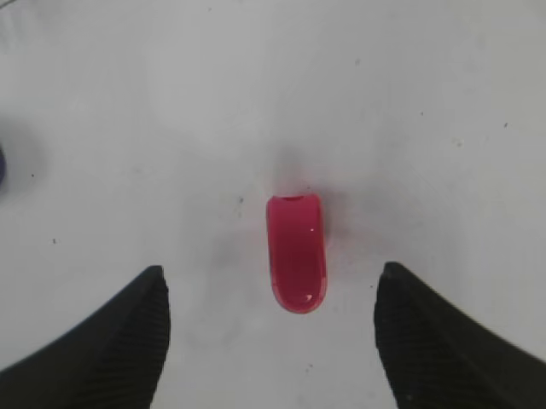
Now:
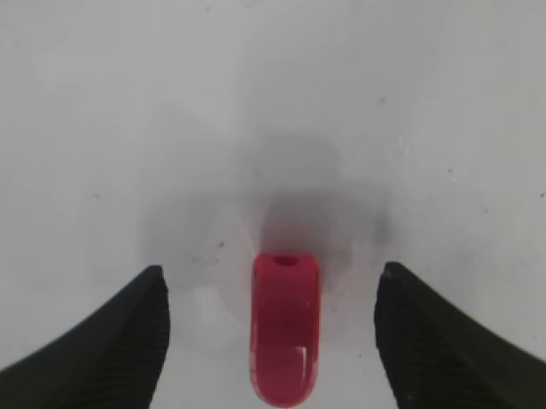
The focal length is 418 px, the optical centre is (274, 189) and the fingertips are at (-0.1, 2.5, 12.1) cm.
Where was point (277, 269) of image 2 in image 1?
[286, 204]
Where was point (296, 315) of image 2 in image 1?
[303, 240]
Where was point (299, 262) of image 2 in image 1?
[303, 197]
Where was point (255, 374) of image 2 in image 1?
[276, 285]
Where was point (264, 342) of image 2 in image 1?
[281, 260]
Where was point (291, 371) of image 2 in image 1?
[304, 281]
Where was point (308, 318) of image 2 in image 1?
[313, 238]
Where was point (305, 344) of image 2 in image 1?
[313, 259]
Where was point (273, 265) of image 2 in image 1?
[282, 202]
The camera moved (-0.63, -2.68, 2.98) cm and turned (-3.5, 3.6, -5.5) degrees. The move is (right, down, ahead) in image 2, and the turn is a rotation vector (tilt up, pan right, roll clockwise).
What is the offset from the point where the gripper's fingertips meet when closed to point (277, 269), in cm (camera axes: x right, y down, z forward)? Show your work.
Same point in image 1: (286, 204)
Lens distortion: small
Corrected for the turn = (286, 204) rotated by (3.5, -3.6, 5.5) degrees = (259, 178)
Shift in y = 178 − 269 = -91 px
Pixels from centre = 178 − 189 = -11 px
Depth = (focal length × move down − pixels from centre × move ahead) / shift = (418 × (-2.68) − (-11) × 2.98) / (-91) = (-1120.24 − (-32.78)) / (-91) = -1087.46 / (-91) = 12.0 cm
Right of the camera = (x − centre x) × depth / focal length = (277 − 274) × 12.0 / 418 = 0.1 cm
Down from the camera = (y − centre y) × depth / focal length = (269 − 189) × 12.0 / 418 = 2.3 cm
From the fingertips = (right, down, depth) − fingertips = (0.1, 2.3, 12.0) − (-0.1, 2.5, 12.1) = (0.2, -0.2, -0.1) cm
Between the fingers? yes
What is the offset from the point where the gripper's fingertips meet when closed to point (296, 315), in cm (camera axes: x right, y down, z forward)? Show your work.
Same point in image 1: (303, 240)
Lens distortion: small
Corrected for the turn = (303, 240) rotated by (3.5, -3.6, 5.5) degrees = (273, 215)
Shift in y = 215 − 315 = -100 px
Pixels from centre = 215 − 189 = 26 px
Depth = (focal length × move down − pixels from centre × move ahead) / shift = (418 × (-2.68) − 26 × 2.98) / (-100) = (-1120.24 − 77.48) / (-100) = -1197.72 / (-100) = 12.0 cm
Right of the camera = (x − centre x) × depth / focal length = (296 − 274) × 12.0 / 418 = 0.6 cm
Down from the camera = (y − centre y) × depth / focal length = (315 − 189) × 12.0 / 418 = 3.6 cm
From the fingertips = (right, down, depth) − fingertips = (0.6, 3.6, 12.0) − (-0.1, 2.5, 12.1) = (0.7, 1.1, -0.1) cm
Between the fingers? yes
